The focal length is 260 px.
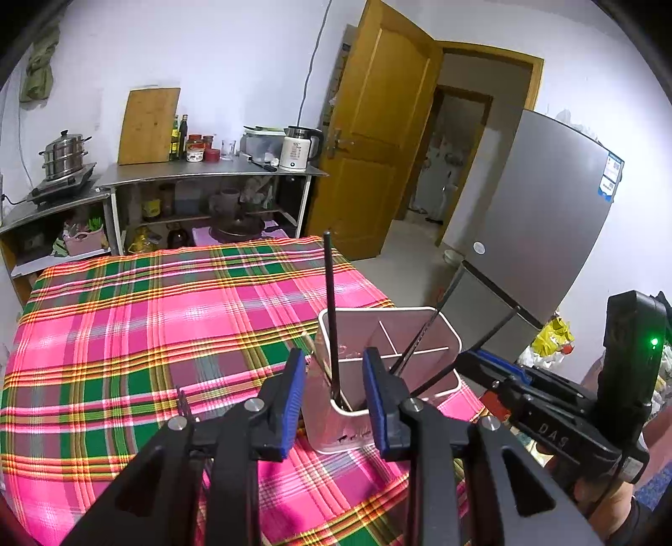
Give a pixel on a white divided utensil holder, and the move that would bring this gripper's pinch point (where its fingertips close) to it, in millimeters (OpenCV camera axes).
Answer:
(420, 313), offset (101, -7, 151)

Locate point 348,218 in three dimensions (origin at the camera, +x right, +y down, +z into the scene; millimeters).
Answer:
(115, -491, 1762)

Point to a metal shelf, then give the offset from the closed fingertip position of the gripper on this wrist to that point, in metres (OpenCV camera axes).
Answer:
(202, 172), offset (-0.569, -0.544, 0.820)

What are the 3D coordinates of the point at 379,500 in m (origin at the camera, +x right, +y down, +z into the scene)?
(0.052, 0.233, 0.211)

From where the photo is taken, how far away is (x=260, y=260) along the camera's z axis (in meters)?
0.532

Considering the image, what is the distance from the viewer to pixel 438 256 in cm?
269.8

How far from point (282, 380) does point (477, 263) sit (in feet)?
3.689

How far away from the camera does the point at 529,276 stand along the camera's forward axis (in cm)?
80.7

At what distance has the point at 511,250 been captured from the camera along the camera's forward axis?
0.856 metres

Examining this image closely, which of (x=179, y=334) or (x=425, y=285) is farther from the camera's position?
(x=425, y=285)

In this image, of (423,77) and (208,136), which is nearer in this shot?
(208,136)

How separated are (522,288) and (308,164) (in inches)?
49.41

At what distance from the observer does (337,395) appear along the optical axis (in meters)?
0.200

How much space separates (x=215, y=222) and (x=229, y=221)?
90mm

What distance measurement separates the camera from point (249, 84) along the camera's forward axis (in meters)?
1.107

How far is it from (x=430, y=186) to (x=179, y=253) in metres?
3.714

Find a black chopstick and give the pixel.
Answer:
(330, 319)

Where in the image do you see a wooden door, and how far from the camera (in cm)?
(378, 147), 150.7 cm

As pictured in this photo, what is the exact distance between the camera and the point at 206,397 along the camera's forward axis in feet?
0.875

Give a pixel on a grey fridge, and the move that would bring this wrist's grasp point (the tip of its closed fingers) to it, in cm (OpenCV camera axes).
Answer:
(546, 219), offset (81.3, -29.9, 57.1)

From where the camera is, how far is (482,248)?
96.3cm
